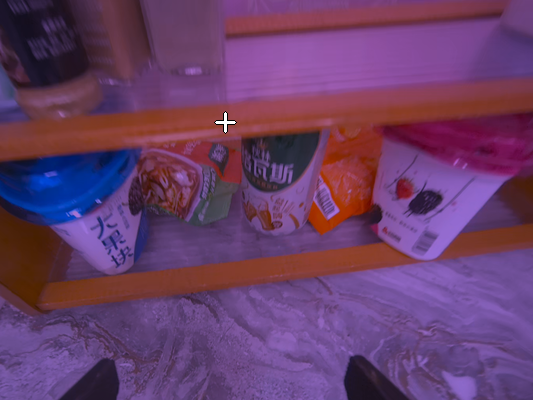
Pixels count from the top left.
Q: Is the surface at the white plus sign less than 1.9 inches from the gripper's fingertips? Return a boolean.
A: false
